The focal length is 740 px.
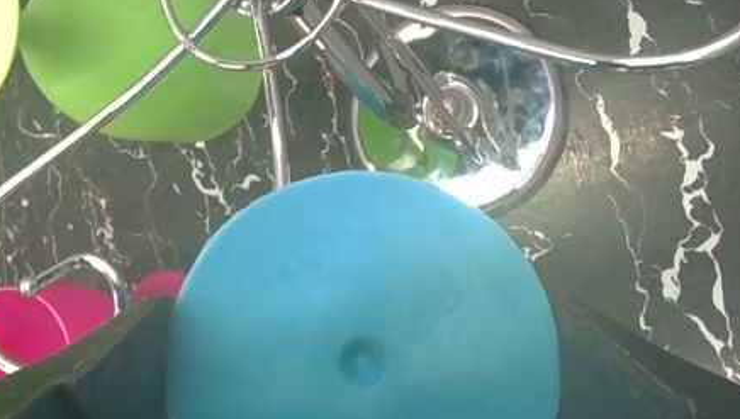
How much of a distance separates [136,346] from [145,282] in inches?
17.86

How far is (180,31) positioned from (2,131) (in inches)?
19.10

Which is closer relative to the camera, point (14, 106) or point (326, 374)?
point (326, 374)

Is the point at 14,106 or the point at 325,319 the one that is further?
the point at 14,106

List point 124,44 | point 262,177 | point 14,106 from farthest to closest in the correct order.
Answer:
point 14,106, point 262,177, point 124,44

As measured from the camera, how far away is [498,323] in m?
0.132

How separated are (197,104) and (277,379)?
20.8cm

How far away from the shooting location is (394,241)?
133 millimetres

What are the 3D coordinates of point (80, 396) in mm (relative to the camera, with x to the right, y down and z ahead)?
(-38, 24, 96)

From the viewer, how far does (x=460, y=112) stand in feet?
1.577

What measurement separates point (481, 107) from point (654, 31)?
11.9cm

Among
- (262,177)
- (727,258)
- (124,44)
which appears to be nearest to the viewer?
(124,44)

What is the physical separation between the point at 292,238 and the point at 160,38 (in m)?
0.176

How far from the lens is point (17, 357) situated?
1.422 ft

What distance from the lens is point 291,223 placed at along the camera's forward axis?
5.30 inches

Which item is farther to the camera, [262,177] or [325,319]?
[262,177]

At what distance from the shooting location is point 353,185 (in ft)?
0.442

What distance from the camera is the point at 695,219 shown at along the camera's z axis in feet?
1.503

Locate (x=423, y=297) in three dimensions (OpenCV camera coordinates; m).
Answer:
(0.010, 0.016, 0.132)

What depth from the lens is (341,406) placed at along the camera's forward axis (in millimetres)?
131

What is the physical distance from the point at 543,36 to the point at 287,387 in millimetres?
403

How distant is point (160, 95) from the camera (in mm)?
296

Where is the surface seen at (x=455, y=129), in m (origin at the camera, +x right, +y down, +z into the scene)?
(0.054, -0.050, 0.462)
